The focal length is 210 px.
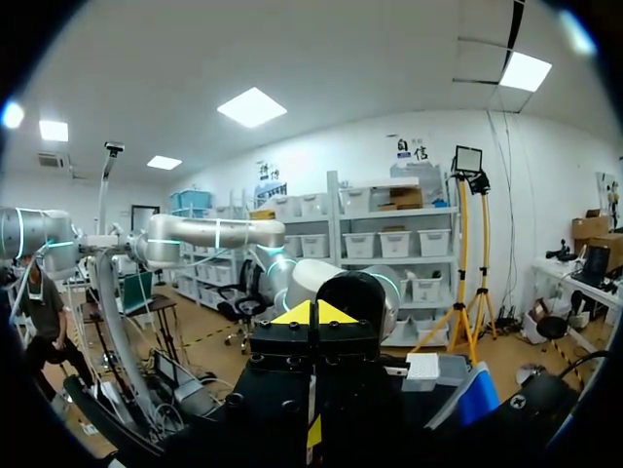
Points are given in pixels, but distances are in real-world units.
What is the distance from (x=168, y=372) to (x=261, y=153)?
3054 millimetres

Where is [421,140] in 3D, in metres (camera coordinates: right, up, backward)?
(1.224, 1.007, -2.011)

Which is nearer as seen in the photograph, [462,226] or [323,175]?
[462,226]

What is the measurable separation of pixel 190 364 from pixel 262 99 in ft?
9.063

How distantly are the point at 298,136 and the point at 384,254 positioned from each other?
79.31 inches

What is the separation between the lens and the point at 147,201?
413.2 centimetres

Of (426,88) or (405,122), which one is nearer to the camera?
(426,88)

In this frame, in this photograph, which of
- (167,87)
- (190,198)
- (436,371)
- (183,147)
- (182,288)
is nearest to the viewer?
(436,371)

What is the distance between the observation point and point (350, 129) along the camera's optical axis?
93.93 inches

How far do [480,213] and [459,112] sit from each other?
125.3 centimetres

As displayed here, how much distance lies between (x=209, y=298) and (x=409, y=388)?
3215 mm

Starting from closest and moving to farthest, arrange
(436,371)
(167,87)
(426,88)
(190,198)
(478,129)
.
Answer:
(436,371), (167,87), (426,88), (478,129), (190,198)

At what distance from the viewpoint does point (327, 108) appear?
6.956 feet

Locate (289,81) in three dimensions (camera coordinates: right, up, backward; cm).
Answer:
(-25.0, 140.3, -160.2)

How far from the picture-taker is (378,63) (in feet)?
4.307

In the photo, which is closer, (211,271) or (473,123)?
(473,123)

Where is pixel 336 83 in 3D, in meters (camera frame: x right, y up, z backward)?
(0.203, 1.411, -1.648)

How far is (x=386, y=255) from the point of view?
1739 millimetres

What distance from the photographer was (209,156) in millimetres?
3227

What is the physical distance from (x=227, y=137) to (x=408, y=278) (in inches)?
116.23

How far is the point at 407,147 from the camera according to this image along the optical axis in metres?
2.088

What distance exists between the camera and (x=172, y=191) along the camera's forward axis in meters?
4.438

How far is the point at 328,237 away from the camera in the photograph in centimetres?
202.0
